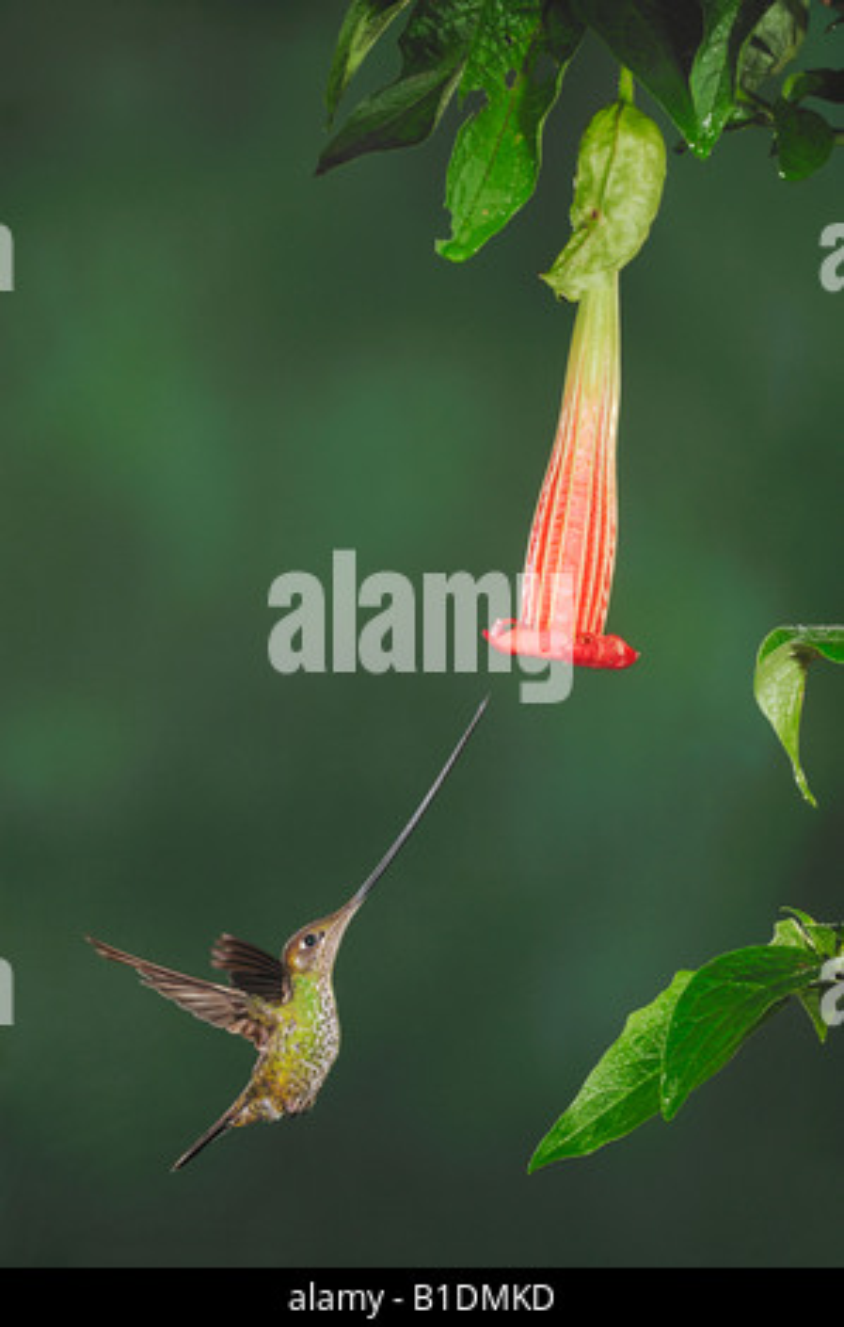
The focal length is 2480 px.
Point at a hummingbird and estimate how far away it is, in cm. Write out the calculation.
Pixel: (278, 998)
Opposite edges: (176, 1167), (486, 698)
Size in the image = √((486 − 176)² + (1167 − 698)²) = 562 px
Real size ≈ 25.2 cm
Distance = focal length × real size / size in the image = 2480 × 25.2 / 562 = 111.2 cm
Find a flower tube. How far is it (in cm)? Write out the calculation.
Pixel: (588, 399)
Opposite edges: (560, 659), (628, 77)
Size in the image = √((628 − 560)² + (659 − 77)²) = 586 px
Real size ≈ 18.8 cm
Distance = focal length × real size / size in the image = 2480 × 18.8 / 586 = 79.6 cm
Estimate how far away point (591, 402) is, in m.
0.801
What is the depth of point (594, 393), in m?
0.801
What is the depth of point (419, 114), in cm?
71.9
